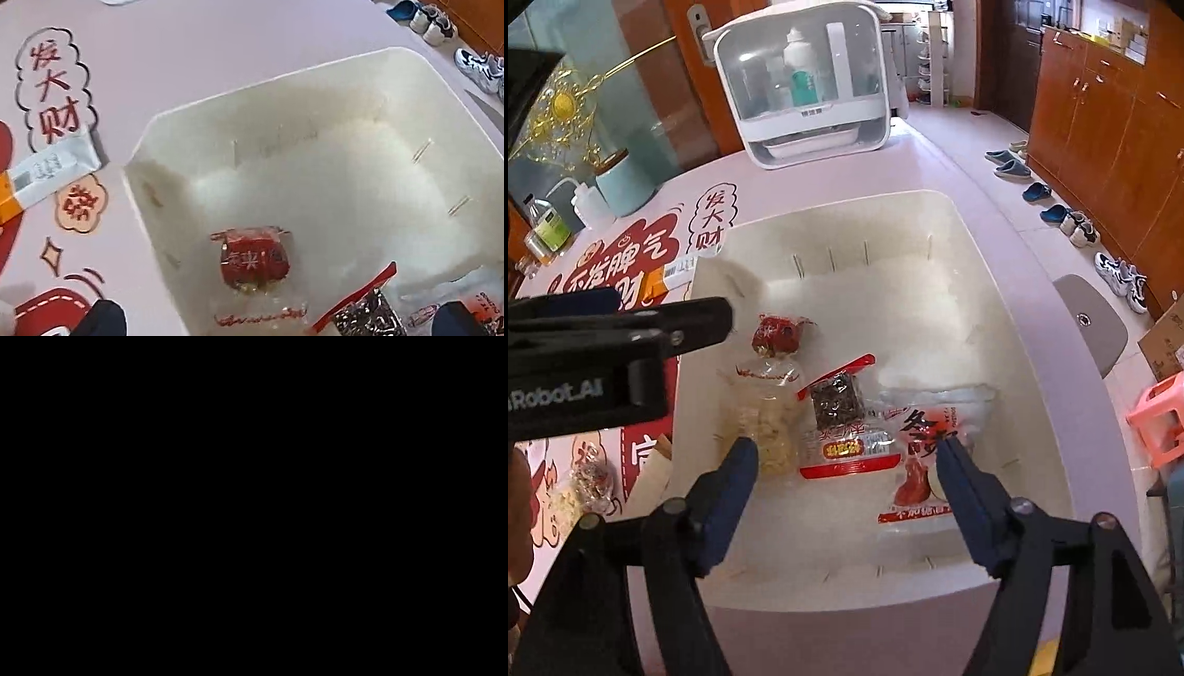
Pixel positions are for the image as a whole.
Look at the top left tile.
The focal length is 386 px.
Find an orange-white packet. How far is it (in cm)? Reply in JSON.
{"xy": [39, 181], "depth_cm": 27.8}
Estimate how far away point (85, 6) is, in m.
0.411
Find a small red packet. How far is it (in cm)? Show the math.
Location: (254, 259)
Endpoints: (220, 261), (288, 256)
Size in pixels = sqrt((288 - 220)^2 + (261 - 256)^2) = 68 px
Real size ≈ 4.6 cm
Depth = focal length * real size / size in pixels = 386 * 4.6 / 68 = 26.1 cm
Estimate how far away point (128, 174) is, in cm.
21.8
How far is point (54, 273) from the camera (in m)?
0.264
